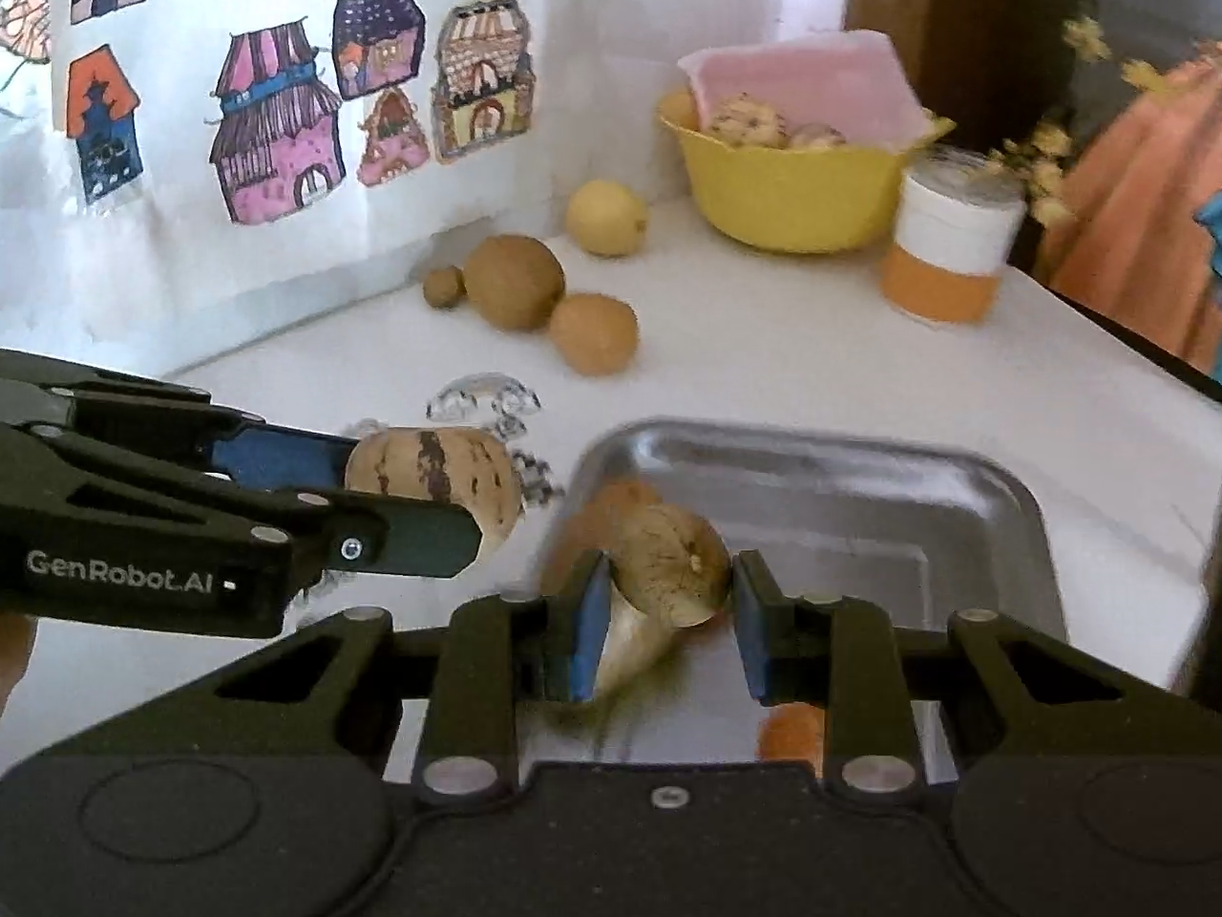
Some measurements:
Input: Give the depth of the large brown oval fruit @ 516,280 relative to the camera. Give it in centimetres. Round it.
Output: 39 centimetres from the camera.
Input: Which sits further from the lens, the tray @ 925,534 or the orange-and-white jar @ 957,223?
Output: It's the orange-and-white jar.
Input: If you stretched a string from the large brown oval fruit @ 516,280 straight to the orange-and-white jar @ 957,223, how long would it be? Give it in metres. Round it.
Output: It comes to 0.27 metres.
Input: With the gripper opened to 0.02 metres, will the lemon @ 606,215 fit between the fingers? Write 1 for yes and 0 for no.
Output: 0
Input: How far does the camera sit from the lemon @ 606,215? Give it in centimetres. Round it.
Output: Looks like 48 centimetres.
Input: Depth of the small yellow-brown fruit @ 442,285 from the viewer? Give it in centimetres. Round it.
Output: Somewhere near 42 centimetres.
